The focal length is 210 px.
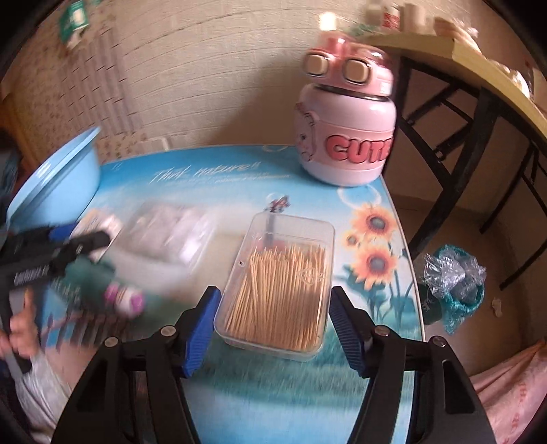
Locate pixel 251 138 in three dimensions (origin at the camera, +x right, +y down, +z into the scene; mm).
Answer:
(-96, -394, 790)

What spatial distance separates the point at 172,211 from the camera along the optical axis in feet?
0.565

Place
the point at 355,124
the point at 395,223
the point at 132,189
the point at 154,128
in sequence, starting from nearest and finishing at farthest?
the point at 355,124 < the point at 395,223 < the point at 132,189 < the point at 154,128

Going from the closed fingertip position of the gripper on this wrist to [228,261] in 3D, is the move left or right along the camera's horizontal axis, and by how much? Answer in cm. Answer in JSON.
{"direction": "left", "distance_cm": 3.8}

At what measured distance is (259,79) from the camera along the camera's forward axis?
23.15 inches

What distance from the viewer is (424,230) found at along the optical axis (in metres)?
0.387

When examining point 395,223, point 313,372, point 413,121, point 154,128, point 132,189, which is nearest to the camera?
point 313,372

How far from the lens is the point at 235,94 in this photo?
642mm

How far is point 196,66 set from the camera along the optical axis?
54.7 cm

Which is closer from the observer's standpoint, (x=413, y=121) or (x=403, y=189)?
(x=413, y=121)

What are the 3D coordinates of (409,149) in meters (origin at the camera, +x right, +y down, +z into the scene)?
(0.557, -0.351, 0.681)

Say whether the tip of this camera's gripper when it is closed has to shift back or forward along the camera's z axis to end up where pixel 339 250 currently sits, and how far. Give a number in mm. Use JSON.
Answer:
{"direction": "forward", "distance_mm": 36}

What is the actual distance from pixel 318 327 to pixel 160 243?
134mm

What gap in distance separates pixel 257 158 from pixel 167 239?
16.3 cm

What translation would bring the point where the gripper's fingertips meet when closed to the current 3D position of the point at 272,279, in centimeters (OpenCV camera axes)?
(-0.3, -0.7, 0.6)

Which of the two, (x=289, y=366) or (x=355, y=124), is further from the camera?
(x=355, y=124)

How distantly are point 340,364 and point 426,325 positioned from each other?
748 millimetres

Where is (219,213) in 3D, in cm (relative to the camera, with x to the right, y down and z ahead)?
(-5.4, -2.0, 19.8)

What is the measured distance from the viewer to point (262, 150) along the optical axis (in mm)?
277

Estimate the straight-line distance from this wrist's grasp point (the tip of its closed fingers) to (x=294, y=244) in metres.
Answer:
0.038

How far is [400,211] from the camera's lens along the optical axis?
2.998ft

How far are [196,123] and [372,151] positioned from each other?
0.818 m

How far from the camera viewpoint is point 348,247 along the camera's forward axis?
166mm

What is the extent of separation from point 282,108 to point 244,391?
802mm

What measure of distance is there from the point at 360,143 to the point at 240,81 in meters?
0.669

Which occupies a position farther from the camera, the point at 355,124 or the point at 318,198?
the point at 318,198

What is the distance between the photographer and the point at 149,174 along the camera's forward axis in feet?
0.856
